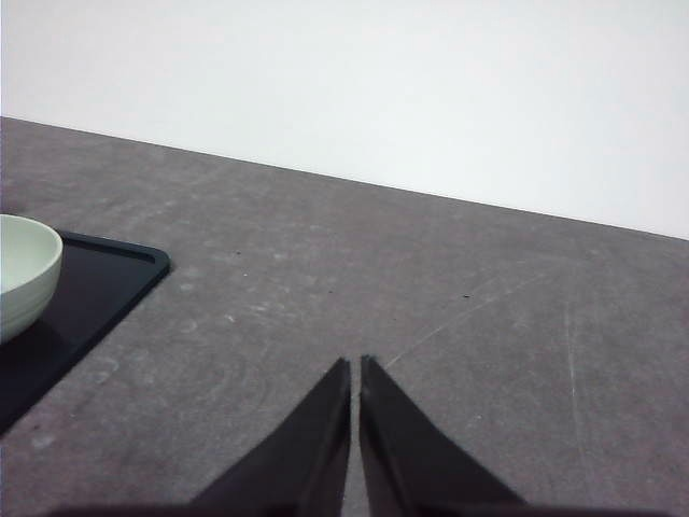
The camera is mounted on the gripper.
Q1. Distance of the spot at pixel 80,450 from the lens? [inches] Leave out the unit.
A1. 10

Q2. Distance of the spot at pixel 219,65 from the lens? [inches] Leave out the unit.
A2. 27

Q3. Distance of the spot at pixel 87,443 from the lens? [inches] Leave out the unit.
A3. 10

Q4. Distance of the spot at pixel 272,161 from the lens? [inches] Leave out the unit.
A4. 29

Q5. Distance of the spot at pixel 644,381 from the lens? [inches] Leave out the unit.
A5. 15

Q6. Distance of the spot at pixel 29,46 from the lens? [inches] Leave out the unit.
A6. 28

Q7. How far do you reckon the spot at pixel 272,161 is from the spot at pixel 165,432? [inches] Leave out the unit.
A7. 21

